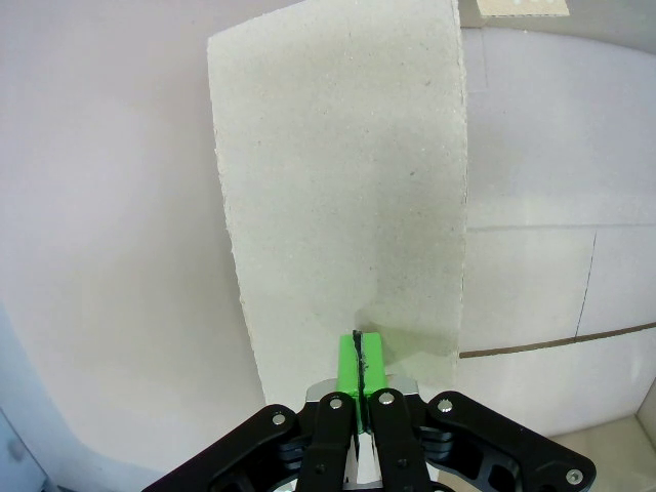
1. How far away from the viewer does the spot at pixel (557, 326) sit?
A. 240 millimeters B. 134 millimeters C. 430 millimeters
A
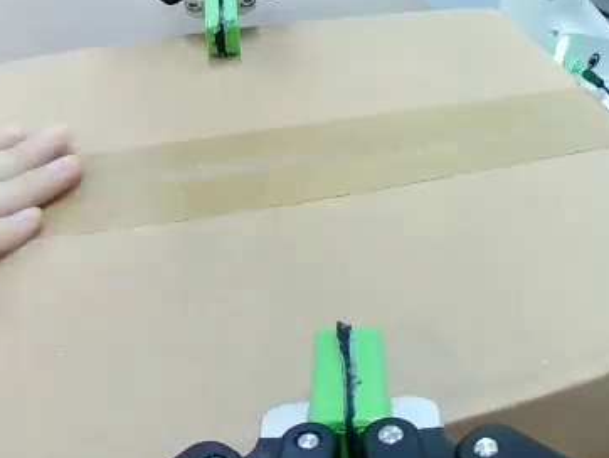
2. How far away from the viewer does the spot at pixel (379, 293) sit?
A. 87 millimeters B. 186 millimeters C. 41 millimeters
B
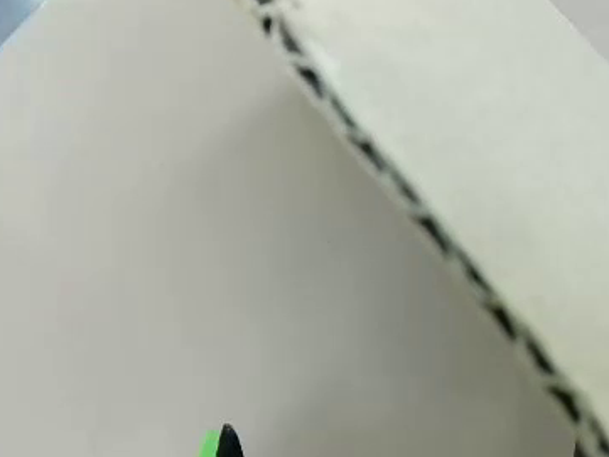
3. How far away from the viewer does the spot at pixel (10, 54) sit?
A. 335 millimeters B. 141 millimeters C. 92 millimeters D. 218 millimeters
A
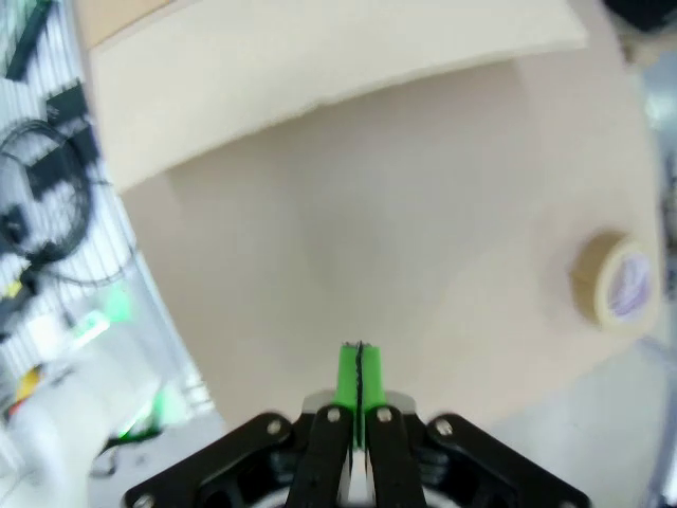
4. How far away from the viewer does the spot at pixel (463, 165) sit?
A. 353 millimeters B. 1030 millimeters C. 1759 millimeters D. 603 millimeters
A
